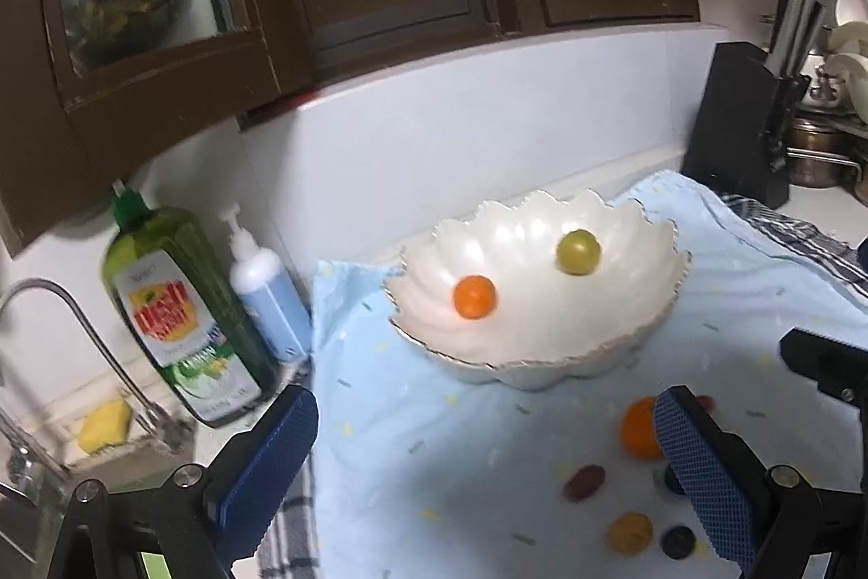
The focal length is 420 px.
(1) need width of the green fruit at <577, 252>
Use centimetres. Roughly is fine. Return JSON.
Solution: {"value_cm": 5}
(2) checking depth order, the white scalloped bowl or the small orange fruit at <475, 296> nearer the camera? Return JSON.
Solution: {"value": "white scalloped bowl"}
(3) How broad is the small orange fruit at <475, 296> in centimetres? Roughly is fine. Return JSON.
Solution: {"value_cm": 5}
